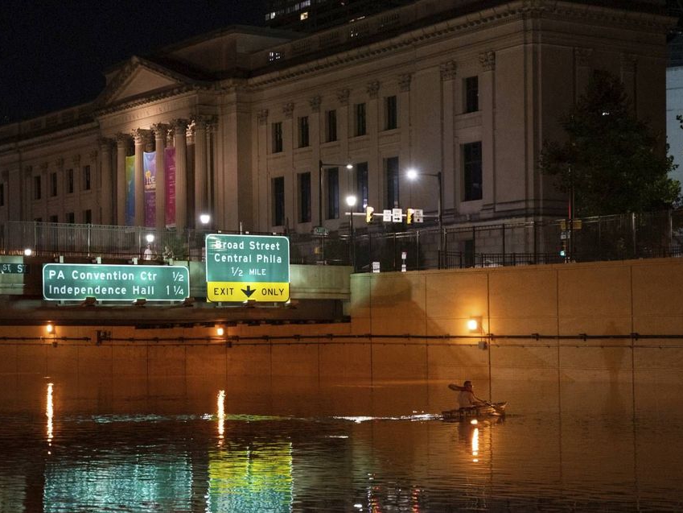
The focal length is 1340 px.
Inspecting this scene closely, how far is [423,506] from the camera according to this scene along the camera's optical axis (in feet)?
74.6

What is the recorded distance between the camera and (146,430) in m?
37.5

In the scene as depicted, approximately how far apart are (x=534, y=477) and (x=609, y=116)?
43421 mm

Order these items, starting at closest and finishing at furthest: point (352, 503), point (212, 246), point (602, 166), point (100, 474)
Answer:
point (352, 503)
point (100, 474)
point (212, 246)
point (602, 166)

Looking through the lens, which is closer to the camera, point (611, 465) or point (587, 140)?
point (611, 465)

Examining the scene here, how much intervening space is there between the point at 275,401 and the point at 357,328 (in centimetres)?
1650

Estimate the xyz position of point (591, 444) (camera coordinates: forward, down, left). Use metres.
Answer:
(31.98, 4.47, -5.94)

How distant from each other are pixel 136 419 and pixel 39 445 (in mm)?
8199

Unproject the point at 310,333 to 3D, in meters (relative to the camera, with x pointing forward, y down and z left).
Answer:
(66.36, 3.81, 1.55)

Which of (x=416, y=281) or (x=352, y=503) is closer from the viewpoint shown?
(x=352, y=503)

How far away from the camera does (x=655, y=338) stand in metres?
51.5

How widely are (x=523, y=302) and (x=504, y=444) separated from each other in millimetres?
25082

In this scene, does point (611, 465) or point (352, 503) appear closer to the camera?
point (352, 503)

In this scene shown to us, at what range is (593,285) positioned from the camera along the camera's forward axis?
54.2m

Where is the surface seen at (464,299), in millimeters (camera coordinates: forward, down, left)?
(59772, 1895, -5469)

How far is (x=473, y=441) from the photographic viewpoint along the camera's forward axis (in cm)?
3316

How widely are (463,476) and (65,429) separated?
51.0 ft

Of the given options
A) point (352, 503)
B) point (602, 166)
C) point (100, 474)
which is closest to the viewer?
point (352, 503)

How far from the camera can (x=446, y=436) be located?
113ft

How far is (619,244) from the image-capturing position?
55.2 metres

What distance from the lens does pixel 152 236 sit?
59394 mm

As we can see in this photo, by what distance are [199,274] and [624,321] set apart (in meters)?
17.5

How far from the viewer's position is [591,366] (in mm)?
53595
